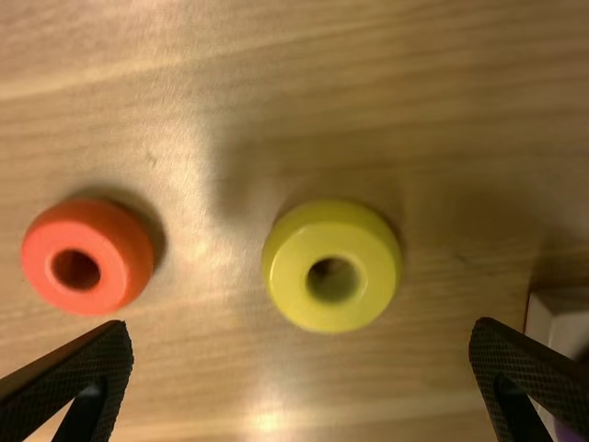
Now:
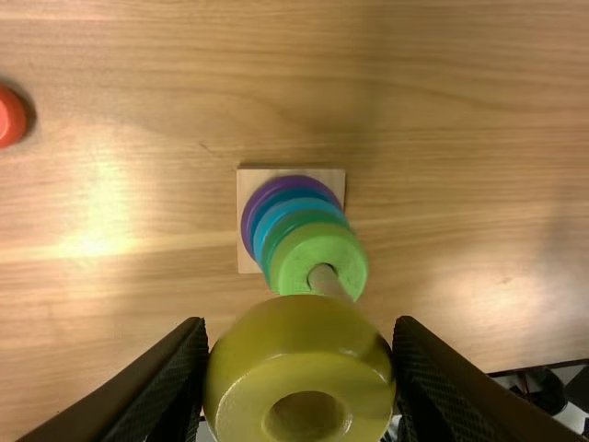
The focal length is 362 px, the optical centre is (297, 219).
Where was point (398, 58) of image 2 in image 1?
out of view
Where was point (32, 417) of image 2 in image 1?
out of view
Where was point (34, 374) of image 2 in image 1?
out of view
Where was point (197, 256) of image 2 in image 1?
[430, 428]
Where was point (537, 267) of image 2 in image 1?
out of view
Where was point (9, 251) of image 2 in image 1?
[148, 429]
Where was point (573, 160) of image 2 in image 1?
out of view
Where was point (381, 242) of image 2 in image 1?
out of view
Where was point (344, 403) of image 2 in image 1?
moved
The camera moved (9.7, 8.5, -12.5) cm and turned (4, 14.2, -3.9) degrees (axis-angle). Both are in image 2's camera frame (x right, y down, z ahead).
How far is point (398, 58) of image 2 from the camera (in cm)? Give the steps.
Match in image 1: out of view, so can't triangulate
Depth ≈ 28.1 cm
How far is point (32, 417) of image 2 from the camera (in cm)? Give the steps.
Match in image 1: out of view, so can't triangulate
Depth ≈ 31.5 cm
